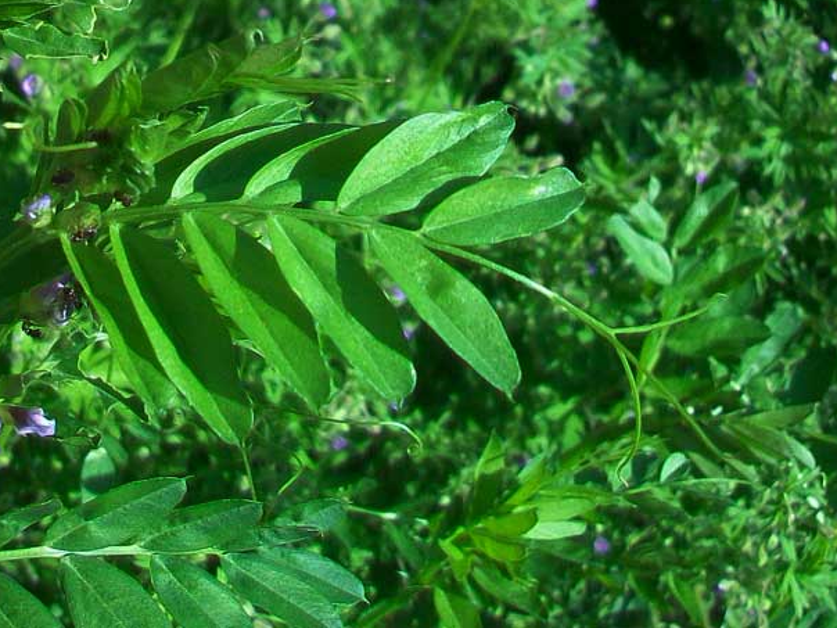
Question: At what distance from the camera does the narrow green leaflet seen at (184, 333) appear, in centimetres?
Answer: 21.6

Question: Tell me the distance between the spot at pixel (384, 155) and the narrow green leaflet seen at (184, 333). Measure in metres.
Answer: 0.032

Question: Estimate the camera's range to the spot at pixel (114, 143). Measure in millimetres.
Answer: 214

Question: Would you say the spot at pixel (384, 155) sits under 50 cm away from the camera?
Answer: yep

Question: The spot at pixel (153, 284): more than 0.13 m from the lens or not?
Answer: yep

